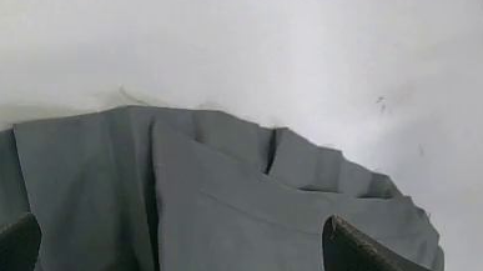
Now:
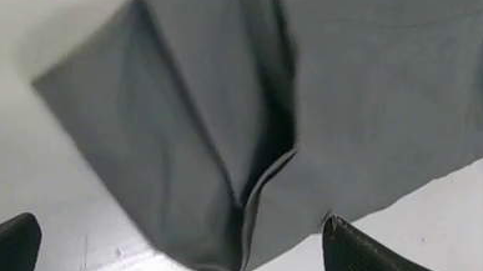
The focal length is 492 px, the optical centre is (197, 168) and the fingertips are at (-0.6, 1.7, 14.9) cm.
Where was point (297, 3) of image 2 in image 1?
[168, 168]
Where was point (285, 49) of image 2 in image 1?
[153, 204]
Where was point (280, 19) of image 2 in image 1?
[152, 178]
